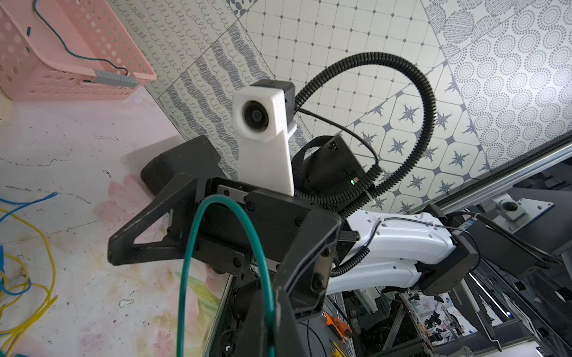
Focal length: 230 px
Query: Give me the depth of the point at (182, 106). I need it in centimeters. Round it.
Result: Roughly 62 cm from the viewpoint.
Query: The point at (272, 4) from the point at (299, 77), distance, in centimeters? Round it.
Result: Close to 16 cm.
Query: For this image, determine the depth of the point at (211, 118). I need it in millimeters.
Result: Roughly 627 mm.
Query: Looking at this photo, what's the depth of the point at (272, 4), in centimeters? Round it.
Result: About 52 cm.
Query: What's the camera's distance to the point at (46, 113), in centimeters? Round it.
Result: It's roughly 29 cm from the lens.
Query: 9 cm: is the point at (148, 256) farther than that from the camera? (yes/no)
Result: Yes.
